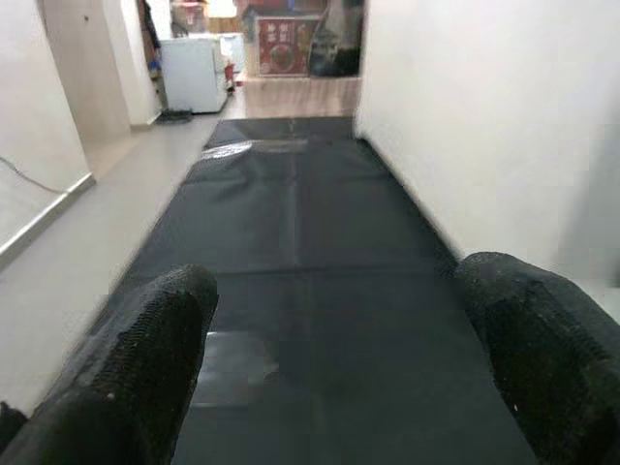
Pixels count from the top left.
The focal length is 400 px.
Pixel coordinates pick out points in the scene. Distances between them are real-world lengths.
distance from the spot at column 489, row 263 to the spot at column 109, row 330 is roughly 0.079 meters
Looking through the camera, the spot at column 280, row 134 is about 0.918 meters away.
In the comparison between the spot at column 109, row 330 and the spot at column 251, row 356, the closer to the camera is the spot at column 109, row 330.
From the look of it, the spot at column 482, row 258 is 0.093 meters from the camera.
Looking at the spot at column 325, row 327 and the spot at column 489, row 263, the camera sits closer to the spot at column 489, row 263.
Going straight from the spot at column 312, row 407 to the spot at column 280, row 134 covers 0.748 meters.
The 3D distance between the spot at column 482, row 258 and the spot at column 251, row 356 comes to 0.238 meters.
The camera is separated from the spot at column 312, row 407 by 0.257 meters.
